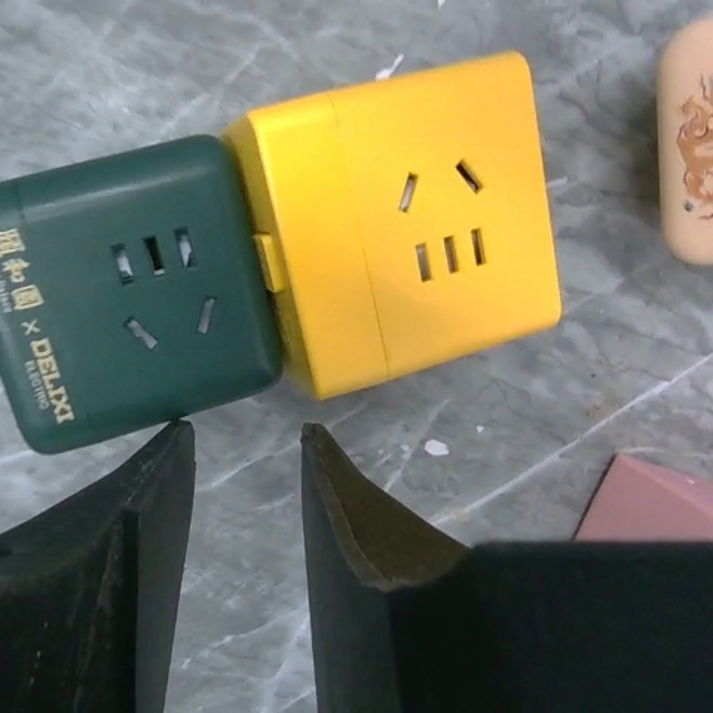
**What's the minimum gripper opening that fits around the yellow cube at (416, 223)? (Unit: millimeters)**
59 mm

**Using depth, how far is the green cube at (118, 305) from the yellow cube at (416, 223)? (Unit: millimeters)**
62 mm

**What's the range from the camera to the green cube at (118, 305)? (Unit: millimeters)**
130 mm

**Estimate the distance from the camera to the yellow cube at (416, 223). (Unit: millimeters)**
128 mm

